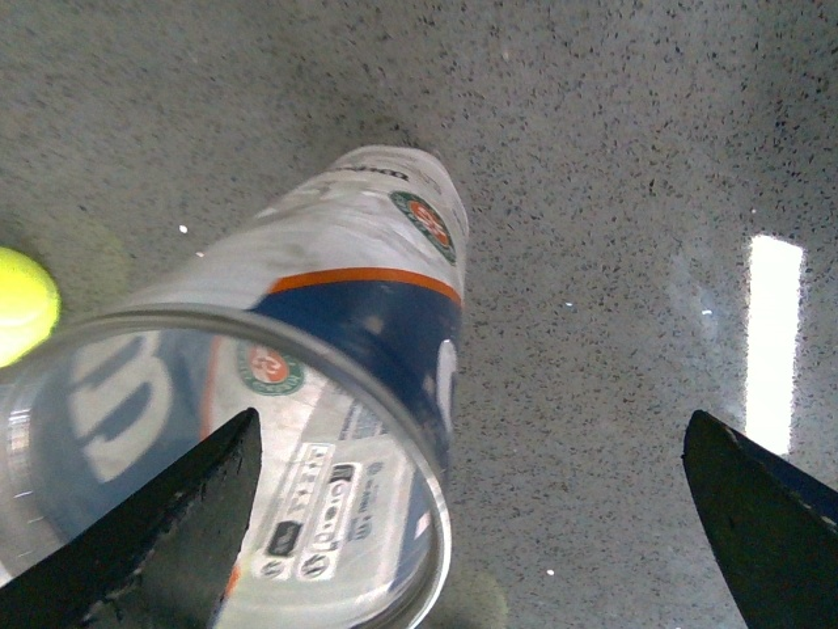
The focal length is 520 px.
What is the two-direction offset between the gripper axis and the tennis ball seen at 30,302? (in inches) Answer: 8.4 left, 2.3 down
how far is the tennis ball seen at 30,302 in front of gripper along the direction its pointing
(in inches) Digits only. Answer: 6.5
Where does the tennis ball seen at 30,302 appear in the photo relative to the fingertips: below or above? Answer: above
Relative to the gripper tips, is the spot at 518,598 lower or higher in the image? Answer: lower
